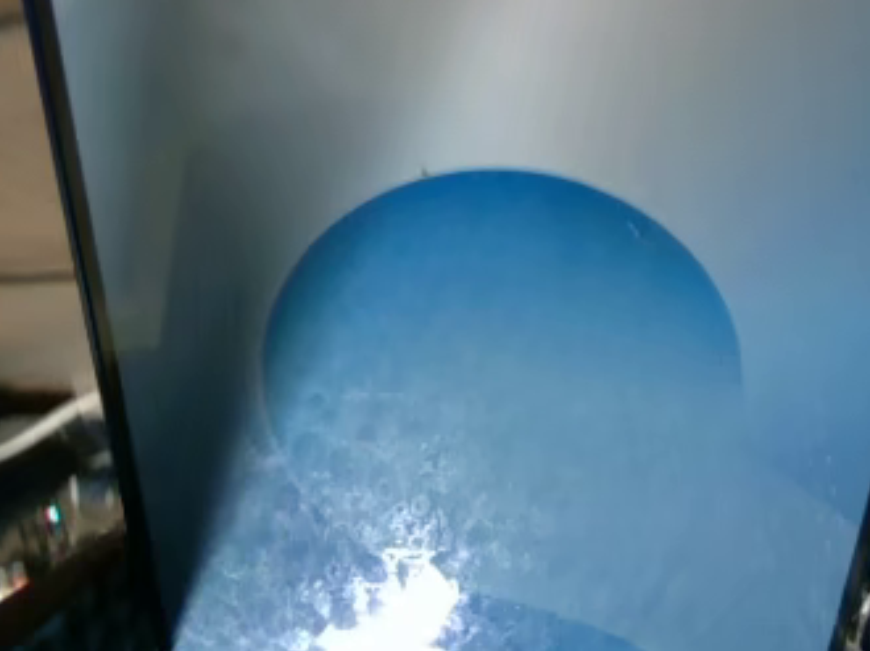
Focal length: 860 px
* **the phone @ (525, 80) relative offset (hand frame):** Right: 3 millimeters, then up: 57 millimeters, then back: 3 millimeters
